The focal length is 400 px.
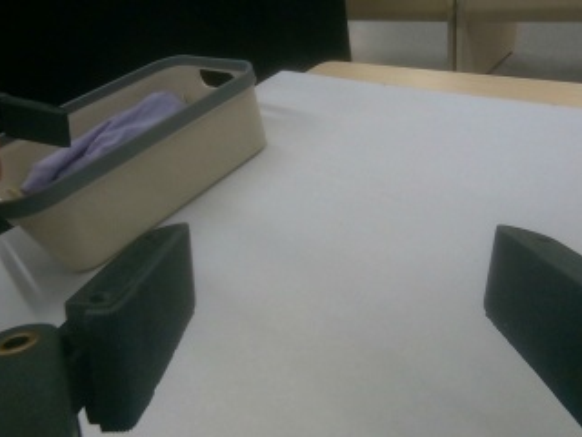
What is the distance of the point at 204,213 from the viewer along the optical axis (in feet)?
1.260

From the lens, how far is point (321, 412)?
212mm

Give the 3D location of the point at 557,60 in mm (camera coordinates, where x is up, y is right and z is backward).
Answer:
(747, 1266, -1823)

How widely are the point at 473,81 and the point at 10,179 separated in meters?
0.563

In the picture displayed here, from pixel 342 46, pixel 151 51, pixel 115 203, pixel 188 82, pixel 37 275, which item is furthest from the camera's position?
pixel 342 46

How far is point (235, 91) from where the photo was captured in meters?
0.390

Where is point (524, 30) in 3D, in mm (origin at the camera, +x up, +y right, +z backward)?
(1062, 1319, -2172)

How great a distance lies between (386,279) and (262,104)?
0.360 metres

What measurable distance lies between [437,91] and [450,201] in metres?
0.203

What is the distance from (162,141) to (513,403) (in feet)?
1.053

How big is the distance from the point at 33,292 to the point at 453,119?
43.3 cm

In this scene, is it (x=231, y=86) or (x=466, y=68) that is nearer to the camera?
(x=231, y=86)

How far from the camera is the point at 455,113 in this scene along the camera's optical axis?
0.411 m

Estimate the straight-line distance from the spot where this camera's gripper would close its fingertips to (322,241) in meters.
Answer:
0.203

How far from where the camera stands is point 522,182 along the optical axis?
0.308 metres

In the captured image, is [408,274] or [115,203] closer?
[408,274]

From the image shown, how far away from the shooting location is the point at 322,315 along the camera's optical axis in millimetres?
260

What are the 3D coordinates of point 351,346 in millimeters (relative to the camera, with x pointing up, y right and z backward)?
(-78, 37, -238)

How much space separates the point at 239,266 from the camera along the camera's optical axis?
1.038ft

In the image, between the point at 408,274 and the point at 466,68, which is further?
the point at 466,68

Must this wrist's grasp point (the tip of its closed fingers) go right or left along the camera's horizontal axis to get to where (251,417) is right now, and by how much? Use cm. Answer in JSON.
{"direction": "left", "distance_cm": 3.4}

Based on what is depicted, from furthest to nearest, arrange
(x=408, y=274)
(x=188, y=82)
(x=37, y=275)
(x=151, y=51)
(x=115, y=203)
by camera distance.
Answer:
(x=151, y=51)
(x=188, y=82)
(x=37, y=275)
(x=115, y=203)
(x=408, y=274)

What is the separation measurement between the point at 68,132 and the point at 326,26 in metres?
1.301

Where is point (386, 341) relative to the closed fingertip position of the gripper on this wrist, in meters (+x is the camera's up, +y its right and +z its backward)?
(-0.067, 0.045, -0.123)

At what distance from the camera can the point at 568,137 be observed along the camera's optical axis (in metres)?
0.337

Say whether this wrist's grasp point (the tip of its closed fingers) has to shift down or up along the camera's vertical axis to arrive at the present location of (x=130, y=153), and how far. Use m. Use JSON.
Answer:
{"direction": "up", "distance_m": 0.061}

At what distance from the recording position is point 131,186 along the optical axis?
0.350 meters
